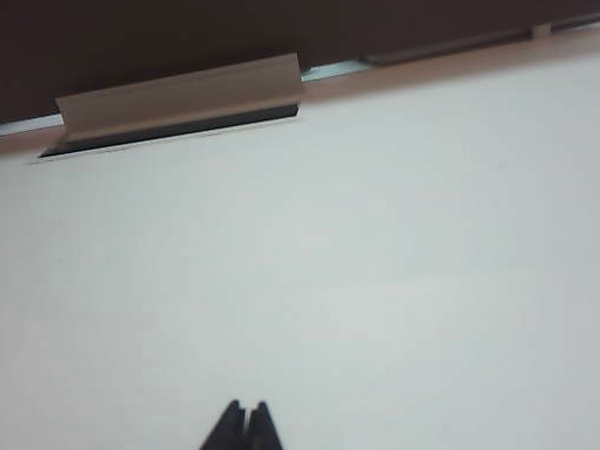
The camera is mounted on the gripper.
(1) Can you tell if the surface at (82,306) is closer to the camera than the surface at (125,39)?
Solution: yes
(2) Given the surface at (366,337) and the surface at (441,124), return the one farther from the camera.
Solution: The surface at (441,124) sits farther back.
(3) Would you say the surface at (246,1) is behind the surface at (540,241), depth-wise, from the camera's view?
Solution: yes
(4) Can you tell if the surface at (542,85) is more than 11 inches away from the camera?
Solution: yes
(5) Could you tell me how far apart the surface at (82,306) and the surface at (540,241) really are?
Solution: About 13.0 inches.
